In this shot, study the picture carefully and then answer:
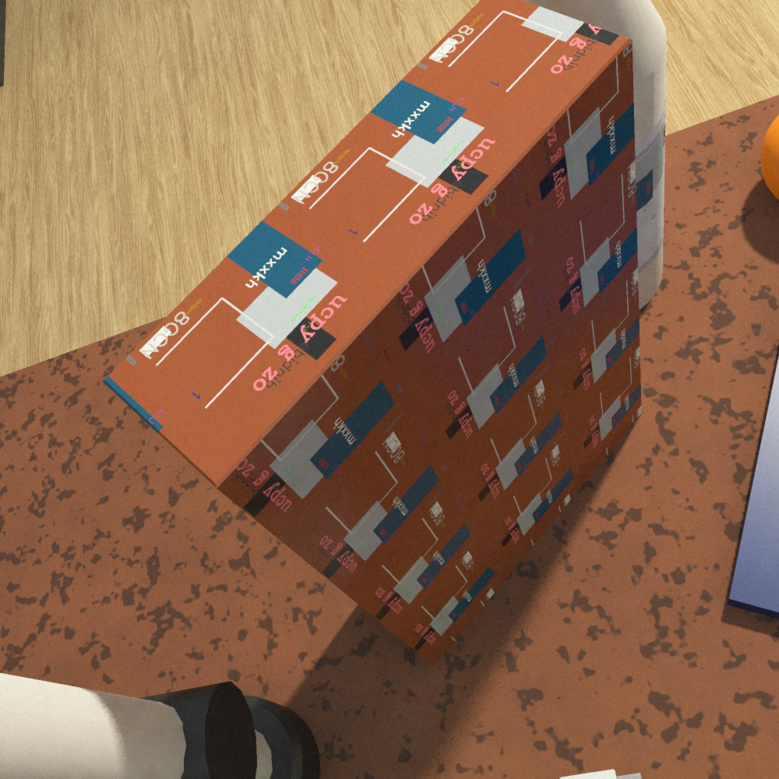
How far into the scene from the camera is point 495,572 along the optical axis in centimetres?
46.1

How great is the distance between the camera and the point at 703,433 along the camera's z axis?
1.608 ft

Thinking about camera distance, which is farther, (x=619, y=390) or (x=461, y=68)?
(x=619, y=390)

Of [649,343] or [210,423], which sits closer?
[210,423]

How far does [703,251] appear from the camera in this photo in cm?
54.6

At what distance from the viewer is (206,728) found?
1.167 ft

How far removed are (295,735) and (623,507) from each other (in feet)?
0.718

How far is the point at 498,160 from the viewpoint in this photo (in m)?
0.261

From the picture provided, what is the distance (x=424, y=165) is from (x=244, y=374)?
0.088 meters

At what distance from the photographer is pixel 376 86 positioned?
1615 mm

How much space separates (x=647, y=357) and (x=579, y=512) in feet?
0.359

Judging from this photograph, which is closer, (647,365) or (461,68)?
(461,68)

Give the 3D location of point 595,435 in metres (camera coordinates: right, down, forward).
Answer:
(0.113, 0.025, 0.463)

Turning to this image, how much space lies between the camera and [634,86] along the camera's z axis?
380 millimetres

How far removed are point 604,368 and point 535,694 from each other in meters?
0.178

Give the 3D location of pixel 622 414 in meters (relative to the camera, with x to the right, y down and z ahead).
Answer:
(0.132, 0.014, 0.478)

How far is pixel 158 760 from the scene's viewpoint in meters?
0.333
